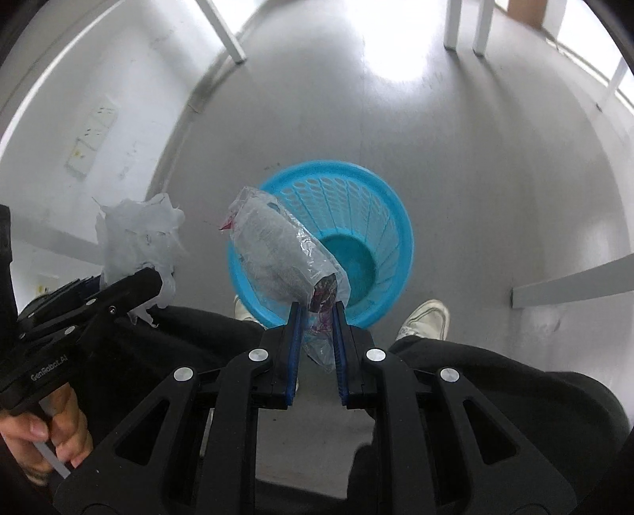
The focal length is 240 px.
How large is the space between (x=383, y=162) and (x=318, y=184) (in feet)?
0.951

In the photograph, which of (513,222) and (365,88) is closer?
(513,222)

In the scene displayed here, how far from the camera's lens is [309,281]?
11.9 centimetres

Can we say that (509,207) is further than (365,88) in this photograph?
No

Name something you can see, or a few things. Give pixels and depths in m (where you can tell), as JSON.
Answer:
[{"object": "clear plastic wrapper", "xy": [277, 249]}, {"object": "blue wastebasket", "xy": [380, 209]}, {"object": "grey floor", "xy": [455, 158], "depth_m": 0.546}, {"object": "crumpled white plastic bag", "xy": [138, 234]}]

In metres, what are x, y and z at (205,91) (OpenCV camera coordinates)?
(-0.502, -0.735, 0.845)

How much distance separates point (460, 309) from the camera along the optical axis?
46.7 centimetres

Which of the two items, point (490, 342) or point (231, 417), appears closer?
point (231, 417)

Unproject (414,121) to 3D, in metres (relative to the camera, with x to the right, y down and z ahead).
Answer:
(0.287, -0.387, 0.598)

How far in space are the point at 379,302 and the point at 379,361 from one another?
0.796 feet

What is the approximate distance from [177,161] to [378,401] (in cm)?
98.4

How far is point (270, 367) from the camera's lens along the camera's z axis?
7.5 cm

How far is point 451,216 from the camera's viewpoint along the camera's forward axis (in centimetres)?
51.9

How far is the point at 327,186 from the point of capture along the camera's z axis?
1.294 ft

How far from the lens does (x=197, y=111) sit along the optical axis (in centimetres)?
82.9

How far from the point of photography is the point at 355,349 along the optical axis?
86 millimetres

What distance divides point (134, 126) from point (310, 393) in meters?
0.949

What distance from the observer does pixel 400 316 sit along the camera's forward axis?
49.7 cm
